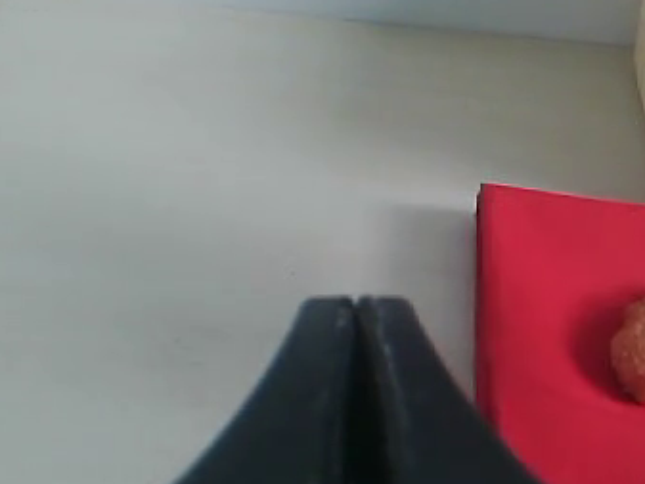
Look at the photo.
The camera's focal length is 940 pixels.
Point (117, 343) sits 41.2 centimetres from the camera.
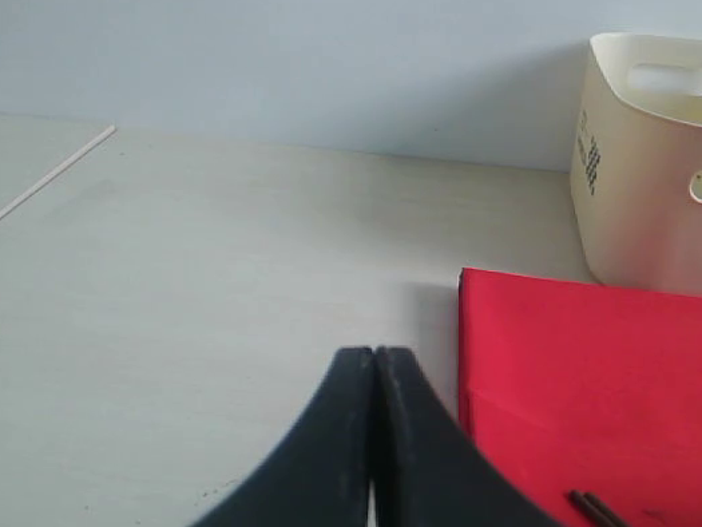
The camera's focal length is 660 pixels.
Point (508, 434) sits 35.8 centimetres from the camera.
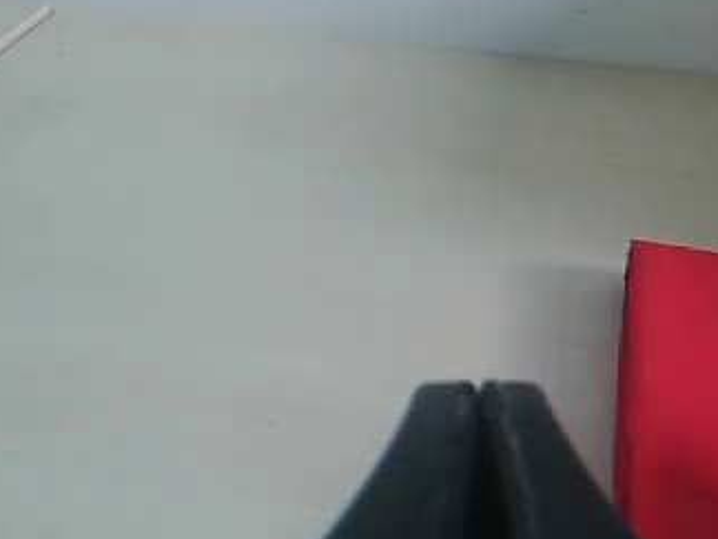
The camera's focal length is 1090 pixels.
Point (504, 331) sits 45.7 centimetres from the camera.
